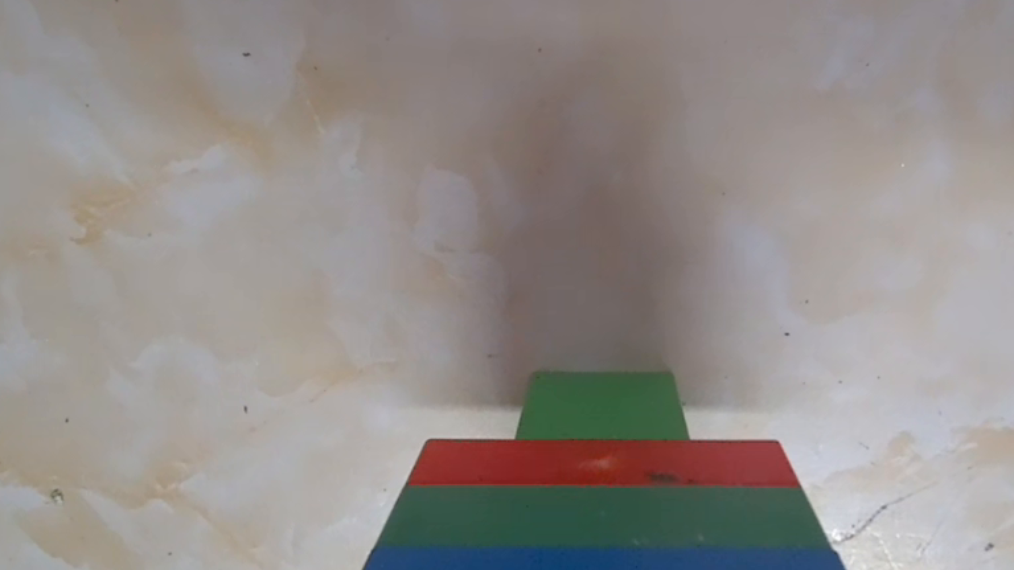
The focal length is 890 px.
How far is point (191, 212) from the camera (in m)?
0.177
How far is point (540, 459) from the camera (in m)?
0.142
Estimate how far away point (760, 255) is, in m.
0.177
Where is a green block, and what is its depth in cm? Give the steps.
Position in the image: (440, 515)
Edges: (390, 515), (815, 517)
Size in pixels = sqrt((815 - 390)**2 + (517 - 515)**2) = 425 px
True size ~ 6.0 cm
Distance from the camera = focal length * true size / size in pixels = 890 * 6.0 / 425 = 12.6 cm
